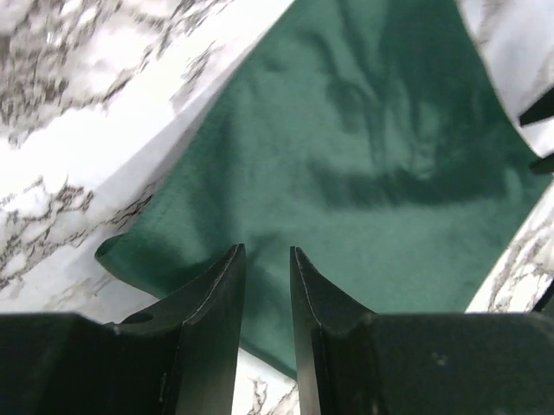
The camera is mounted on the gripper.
The spot at (322,34) is how far from the camera? (in inches) Return JSON.
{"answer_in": 6.6}
What's the z-distance of the spot at (228,81) from the camera? (in inches) Return JSON.
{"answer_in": 6.0}
Distance of the spot at (351,156) from the lens? (in inches) Return JSON.
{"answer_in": 7.5}
Compute the norm of the vector from the spot at (479,234) to the spot at (72,175). (in inches) Return JSON.
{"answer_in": 10.8}
Between the spot at (493,18) and the spot at (480,296), which is nearer the lens? Return JSON.
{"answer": "spot at (493,18)"}
